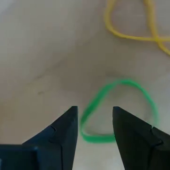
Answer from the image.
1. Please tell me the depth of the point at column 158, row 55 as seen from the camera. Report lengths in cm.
Looks like 10.2 cm.
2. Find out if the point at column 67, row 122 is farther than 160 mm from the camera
no
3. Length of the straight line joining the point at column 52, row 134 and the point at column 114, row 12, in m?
roughly 0.077 m
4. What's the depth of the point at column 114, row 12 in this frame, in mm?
That's 93 mm.
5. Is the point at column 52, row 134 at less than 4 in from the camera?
yes
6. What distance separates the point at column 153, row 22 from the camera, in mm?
It's 94 mm away.
